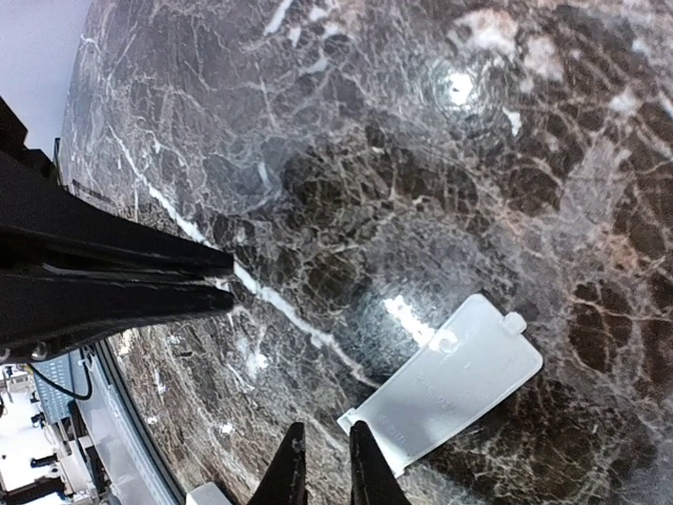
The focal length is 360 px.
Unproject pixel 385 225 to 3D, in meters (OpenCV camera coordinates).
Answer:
(0.015, -0.007, 0.092)

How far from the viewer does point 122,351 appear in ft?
0.873

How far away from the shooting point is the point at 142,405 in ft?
0.838

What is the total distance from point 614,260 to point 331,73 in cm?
8.8

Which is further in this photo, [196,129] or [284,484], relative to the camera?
[196,129]

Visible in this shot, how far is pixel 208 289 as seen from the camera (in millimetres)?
79

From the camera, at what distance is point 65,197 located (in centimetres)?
6.1

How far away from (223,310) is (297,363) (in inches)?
1.84

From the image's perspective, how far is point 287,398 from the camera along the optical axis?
0.413 ft

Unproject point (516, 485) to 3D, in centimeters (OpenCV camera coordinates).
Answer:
(5.0, 6.1, 7.2)

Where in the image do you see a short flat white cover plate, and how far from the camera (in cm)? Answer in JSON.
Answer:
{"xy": [447, 384], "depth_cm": 8.4}

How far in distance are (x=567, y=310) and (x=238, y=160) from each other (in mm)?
116

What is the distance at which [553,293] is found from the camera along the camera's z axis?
0.066m

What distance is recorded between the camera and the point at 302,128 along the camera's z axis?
106mm

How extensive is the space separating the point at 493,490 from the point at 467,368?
1.52 inches

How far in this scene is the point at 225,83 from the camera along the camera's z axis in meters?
0.130

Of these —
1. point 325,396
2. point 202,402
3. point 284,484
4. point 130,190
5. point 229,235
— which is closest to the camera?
point 284,484

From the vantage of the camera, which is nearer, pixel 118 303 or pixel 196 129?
pixel 118 303
